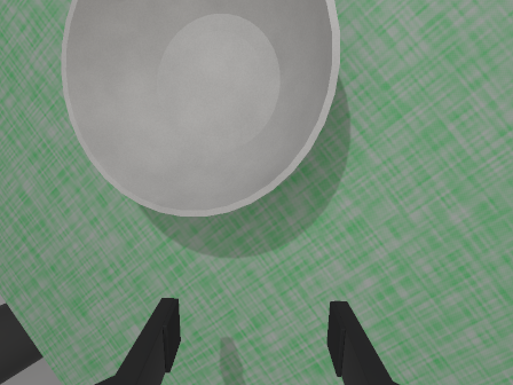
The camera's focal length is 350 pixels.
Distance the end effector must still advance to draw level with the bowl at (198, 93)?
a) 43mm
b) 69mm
b

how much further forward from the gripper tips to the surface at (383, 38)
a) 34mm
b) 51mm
b

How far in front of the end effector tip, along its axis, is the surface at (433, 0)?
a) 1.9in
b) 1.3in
a

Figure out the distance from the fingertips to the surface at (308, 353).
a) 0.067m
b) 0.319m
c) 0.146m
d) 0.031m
a

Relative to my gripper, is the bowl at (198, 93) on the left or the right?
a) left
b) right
a

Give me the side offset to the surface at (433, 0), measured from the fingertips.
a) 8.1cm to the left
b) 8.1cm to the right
b

